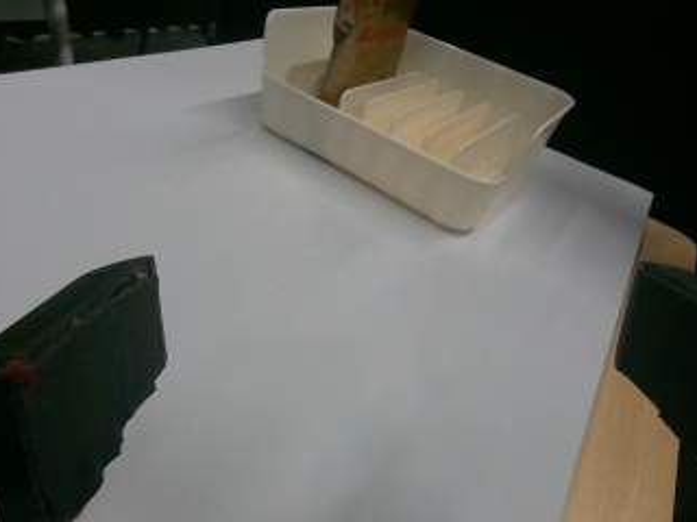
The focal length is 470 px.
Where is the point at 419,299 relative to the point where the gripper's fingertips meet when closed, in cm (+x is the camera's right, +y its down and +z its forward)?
(3.4, 1.6, 17.8)

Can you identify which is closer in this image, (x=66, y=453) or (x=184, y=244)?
(x=66, y=453)

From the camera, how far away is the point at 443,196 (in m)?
0.339

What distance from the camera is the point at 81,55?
2.018 meters

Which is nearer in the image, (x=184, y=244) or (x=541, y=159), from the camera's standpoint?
(x=184, y=244)

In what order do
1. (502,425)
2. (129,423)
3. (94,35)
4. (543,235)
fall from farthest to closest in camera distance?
(94,35), (543,235), (502,425), (129,423)

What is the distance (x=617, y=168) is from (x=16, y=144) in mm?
648

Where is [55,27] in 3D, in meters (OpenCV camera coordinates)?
(-0.990, -0.792, 1.582)

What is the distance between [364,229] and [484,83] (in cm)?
19.0

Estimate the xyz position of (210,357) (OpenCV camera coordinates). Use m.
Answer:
(-0.066, 0.046, 0.224)

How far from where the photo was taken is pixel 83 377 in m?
0.065

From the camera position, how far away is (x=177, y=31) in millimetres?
2483

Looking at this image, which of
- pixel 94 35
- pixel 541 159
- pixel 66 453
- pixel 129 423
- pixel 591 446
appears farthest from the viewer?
pixel 94 35

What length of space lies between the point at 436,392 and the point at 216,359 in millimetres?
110

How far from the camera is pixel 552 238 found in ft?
1.274

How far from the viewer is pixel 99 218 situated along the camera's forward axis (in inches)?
11.06

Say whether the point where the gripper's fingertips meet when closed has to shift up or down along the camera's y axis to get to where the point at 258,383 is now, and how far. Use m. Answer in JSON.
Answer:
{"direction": "down", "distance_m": 0.050}

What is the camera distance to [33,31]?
197.7cm

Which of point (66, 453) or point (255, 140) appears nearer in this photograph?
point (66, 453)

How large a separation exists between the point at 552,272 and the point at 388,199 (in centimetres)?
13.4

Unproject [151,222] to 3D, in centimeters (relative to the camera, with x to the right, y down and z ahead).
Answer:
(-12.0, -2.3, 28.8)

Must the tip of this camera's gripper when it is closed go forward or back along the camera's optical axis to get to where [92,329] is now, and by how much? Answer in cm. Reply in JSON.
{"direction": "back", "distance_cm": 4.7}

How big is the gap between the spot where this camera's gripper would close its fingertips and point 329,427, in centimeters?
11.9

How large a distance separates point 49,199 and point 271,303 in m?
0.154

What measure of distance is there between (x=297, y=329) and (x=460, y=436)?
97 mm

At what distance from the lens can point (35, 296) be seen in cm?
22.7

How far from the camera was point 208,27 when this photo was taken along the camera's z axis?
2.547 m
